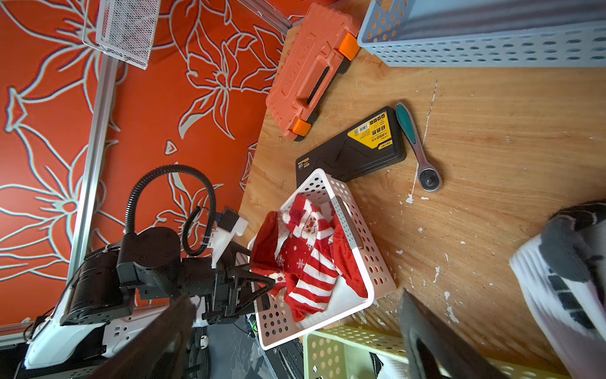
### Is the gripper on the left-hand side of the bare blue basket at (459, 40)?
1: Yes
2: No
1

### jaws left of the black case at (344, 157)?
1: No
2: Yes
2

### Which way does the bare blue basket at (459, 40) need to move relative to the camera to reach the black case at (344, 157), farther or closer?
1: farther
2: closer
1

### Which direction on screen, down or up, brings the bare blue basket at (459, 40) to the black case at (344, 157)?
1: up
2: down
2

